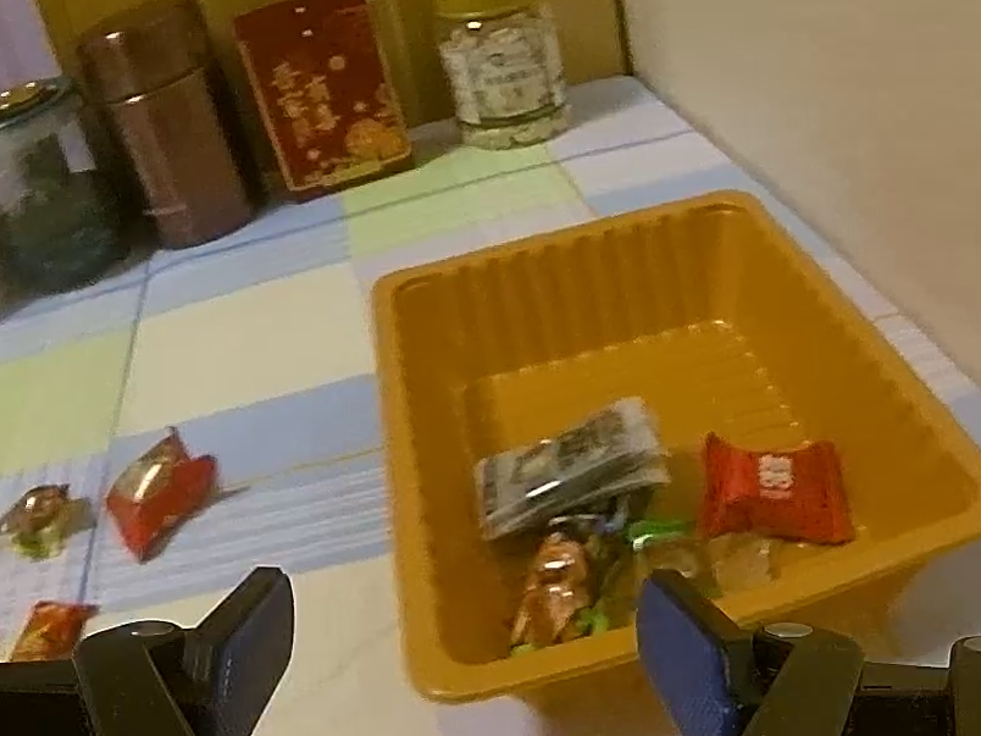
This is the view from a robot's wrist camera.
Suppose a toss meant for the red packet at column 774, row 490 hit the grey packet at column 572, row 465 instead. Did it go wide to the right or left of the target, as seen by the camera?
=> left
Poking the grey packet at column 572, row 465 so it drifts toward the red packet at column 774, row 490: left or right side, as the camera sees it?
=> left
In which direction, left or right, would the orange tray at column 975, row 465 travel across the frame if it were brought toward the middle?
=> left
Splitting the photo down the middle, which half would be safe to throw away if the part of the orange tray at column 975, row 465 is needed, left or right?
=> left
